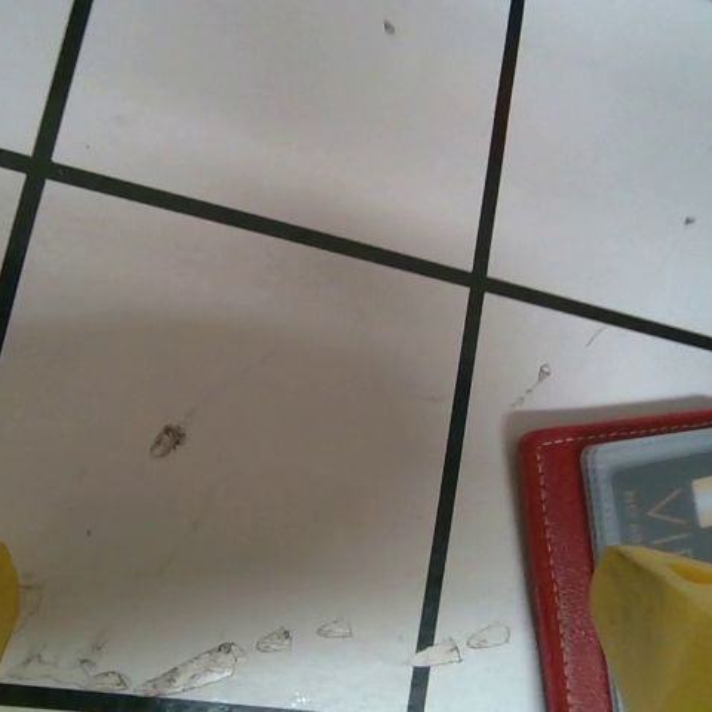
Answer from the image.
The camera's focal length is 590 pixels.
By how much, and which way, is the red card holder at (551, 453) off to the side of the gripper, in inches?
About 2.3 inches right, I think.
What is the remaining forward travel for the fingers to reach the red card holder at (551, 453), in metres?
0.043 metres.
